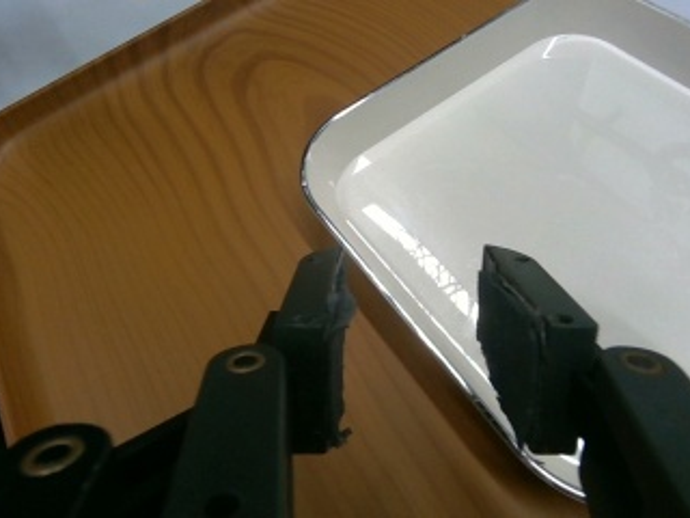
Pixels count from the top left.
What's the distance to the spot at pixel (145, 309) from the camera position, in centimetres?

17.3cm.

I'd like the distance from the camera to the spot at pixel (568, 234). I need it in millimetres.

151mm.

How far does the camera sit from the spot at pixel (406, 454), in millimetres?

132mm.

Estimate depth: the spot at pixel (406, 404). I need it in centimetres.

13.8cm.

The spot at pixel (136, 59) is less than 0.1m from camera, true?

Nope.

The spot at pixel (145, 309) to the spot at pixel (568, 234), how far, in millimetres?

150mm.

